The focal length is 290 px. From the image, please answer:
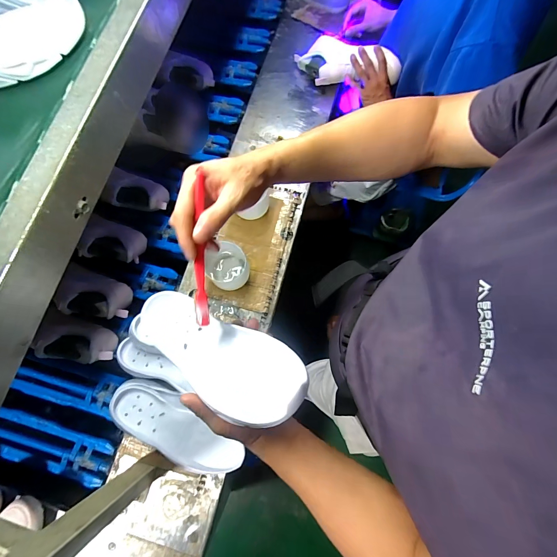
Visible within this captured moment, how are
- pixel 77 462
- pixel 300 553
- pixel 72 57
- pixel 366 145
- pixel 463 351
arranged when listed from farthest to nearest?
pixel 300 553
pixel 77 462
pixel 72 57
pixel 366 145
pixel 463 351

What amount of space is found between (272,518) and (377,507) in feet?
3.455

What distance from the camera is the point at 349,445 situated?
22.18 inches

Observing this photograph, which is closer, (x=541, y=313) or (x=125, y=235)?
(x=541, y=313)

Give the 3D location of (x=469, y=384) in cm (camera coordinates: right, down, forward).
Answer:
(13.5, 7.5, 20.6)

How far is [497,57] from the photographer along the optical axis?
505 millimetres

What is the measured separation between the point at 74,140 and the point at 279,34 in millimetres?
815

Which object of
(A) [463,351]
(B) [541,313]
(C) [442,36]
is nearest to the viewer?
(B) [541,313]

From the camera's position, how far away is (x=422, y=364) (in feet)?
0.880

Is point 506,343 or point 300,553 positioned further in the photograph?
point 300,553

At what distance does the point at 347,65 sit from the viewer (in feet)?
2.452

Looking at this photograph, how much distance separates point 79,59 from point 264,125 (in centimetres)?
48.4

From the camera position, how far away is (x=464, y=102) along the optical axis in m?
0.322

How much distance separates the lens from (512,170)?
249mm

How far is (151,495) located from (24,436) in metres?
0.347

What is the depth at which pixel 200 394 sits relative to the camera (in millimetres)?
334

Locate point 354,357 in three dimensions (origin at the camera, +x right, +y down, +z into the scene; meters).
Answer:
(0.091, 0.095, 0.350)

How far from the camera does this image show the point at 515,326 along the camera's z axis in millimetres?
187

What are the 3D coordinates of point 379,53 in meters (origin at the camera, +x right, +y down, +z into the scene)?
(0.250, -0.554, 0.718)

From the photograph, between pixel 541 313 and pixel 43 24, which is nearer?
pixel 541 313

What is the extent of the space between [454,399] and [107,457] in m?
0.749

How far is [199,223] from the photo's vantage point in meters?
0.302

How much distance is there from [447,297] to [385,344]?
87 millimetres
